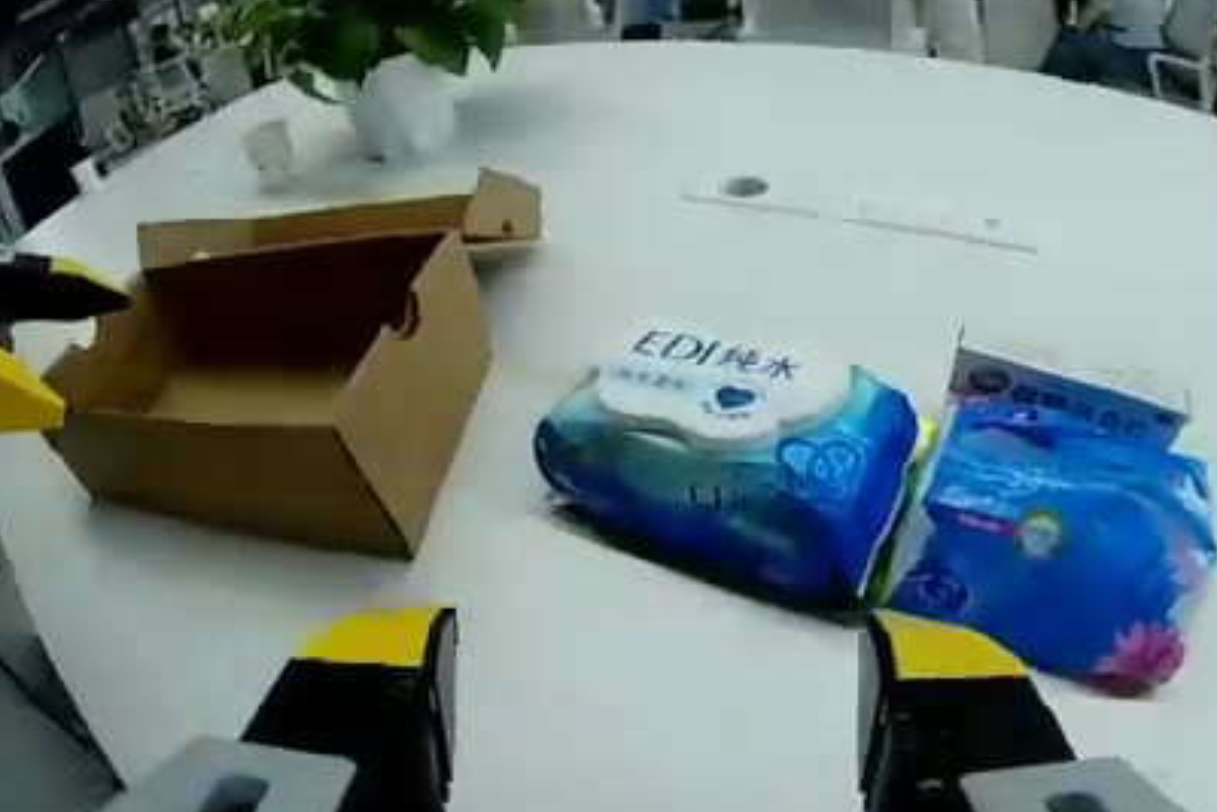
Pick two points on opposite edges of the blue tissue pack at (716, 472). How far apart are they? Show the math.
Physical span ≈ 9.6 cm
Opposite edges: (686, 565), (759, 345)
Span in the image = sqrt((759 - 686)^2 + (565 - 345)^2) = 232 px
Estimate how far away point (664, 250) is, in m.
0.473
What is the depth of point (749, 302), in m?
0.408
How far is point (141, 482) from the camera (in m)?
0.270
